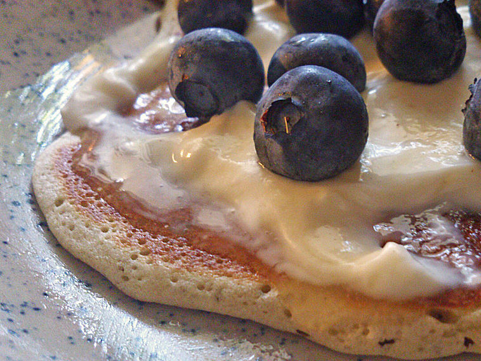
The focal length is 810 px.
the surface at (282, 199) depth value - 10.0 cm
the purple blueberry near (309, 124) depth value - 9.7 cm
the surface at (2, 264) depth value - 10.2 cm
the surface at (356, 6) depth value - 12.9 cm
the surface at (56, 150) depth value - 11.7 cm
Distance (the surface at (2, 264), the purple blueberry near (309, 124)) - 4.3 cm
